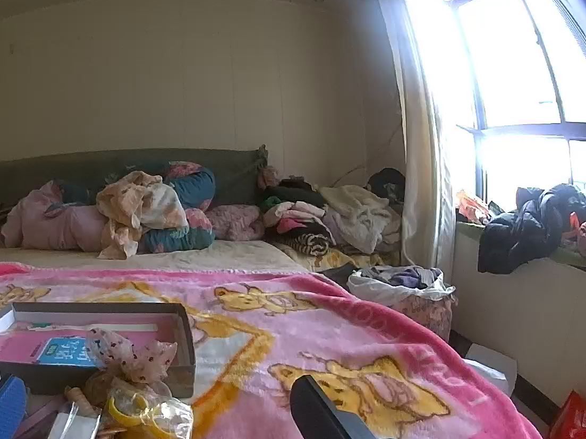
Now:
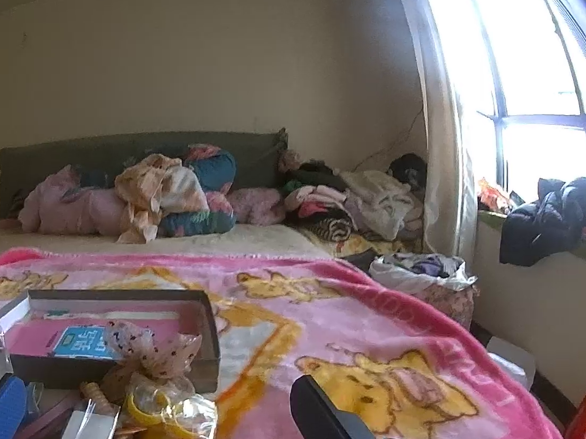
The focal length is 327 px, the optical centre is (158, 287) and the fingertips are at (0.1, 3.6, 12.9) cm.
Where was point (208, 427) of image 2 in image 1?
[184, 427]
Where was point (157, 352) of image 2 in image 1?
[136, 358]
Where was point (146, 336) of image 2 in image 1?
[126, 344]
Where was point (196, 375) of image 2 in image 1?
[173, 380]
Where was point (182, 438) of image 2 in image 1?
[160, 438]
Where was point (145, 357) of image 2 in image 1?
[124, 363]
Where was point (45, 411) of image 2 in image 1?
[31, 413]
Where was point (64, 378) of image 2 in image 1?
[48, 384]
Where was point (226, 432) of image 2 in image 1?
[201, 432]
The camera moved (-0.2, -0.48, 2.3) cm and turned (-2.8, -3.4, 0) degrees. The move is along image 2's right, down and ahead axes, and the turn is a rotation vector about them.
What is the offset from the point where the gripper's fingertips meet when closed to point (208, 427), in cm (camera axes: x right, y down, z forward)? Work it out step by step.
In image 1: (184, 427)
Lens distortion: small
With the camera's turn undone = (184, 427) rotated by (2.8, 3.4, 0) degrees = (203, 409)
Shift in y = 409 - 427 = -18 px
Pixels from centre = 409 - 287 = 122 px
Depth = (focal length * move down - pixels from centre * move ahead) / shift = (327 * (-0.48) - 122 * 2.3) / (-18) = (-156.96 - 280.6) / (-18) = -437.56 / (-18) = 24.3 cm
Right of the camera: about 4.0 cm
Down from the camera: about 11.2 cm
Offset = (right, down, depth) - fingertips = (4.0, 11.2, 24.3) - (0.1, 3.6, 12.9) = (3.9, 7.6, 11.4) cm
If I closed now, would that point be between the fingertips? no
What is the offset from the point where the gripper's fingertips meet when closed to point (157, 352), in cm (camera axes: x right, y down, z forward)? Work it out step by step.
In image 1: (136, 358)
Lens distortion: too large to triangulate
Depth: about 27.8 cm
Right of the camera = (x - centre x) * depth / focal length = (157 - 158) * 27.8 / 327 = -0.1 cm
Down from the camera = (y - centre y) * depth / focal length = (352 - 287) * 27.8 / 327 = 5.5 cm
Offset = (right, down, depth) - fingertips = (-0.1, 5.5, 27.8) - (0.1, 3.6, 12.9) = (-0.2, 1.9, 14.9) cm
If I closed now, would that point be between the fingertips? no
